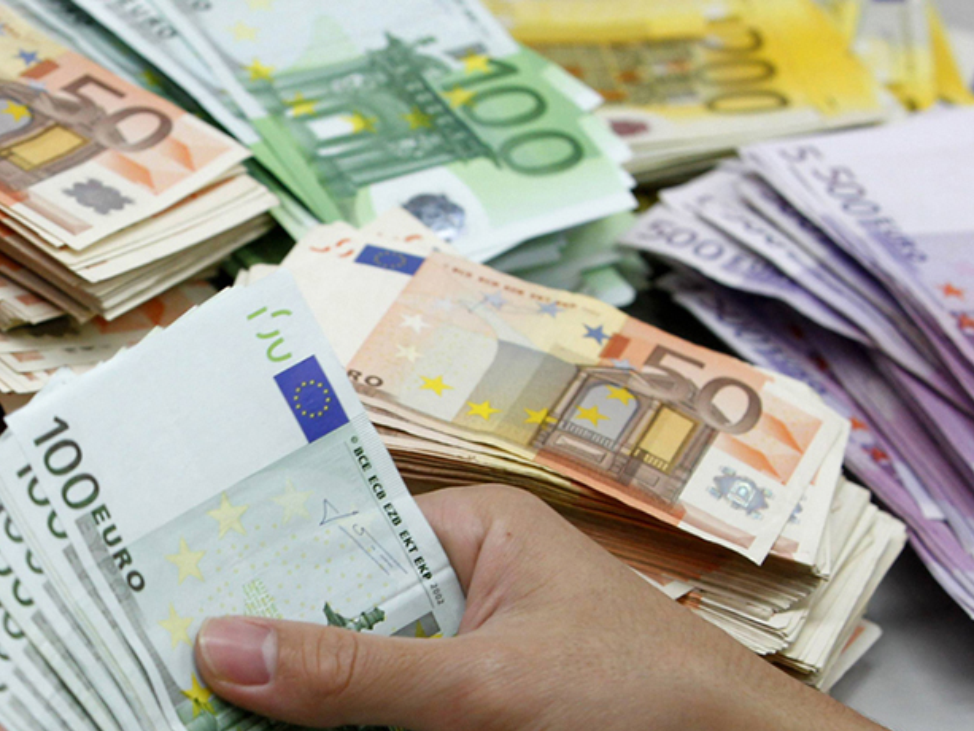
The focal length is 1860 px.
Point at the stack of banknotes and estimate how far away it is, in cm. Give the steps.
Position in the image: (610, 434)
Endpoints: (291, 253), (873, 587)
Size in pixels = √((873 - 291)² + (587 - 253)²) = 671 px
Real size ≈ 16.7 cm
Depth = focal length · real size / size in pixels = 1860 · 16.7 / 671 = 46.3 cm
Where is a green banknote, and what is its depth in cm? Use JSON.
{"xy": [282, 550], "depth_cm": 37.7}
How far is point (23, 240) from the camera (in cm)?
47.5
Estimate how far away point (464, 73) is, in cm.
59.7
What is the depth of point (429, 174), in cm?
56.2
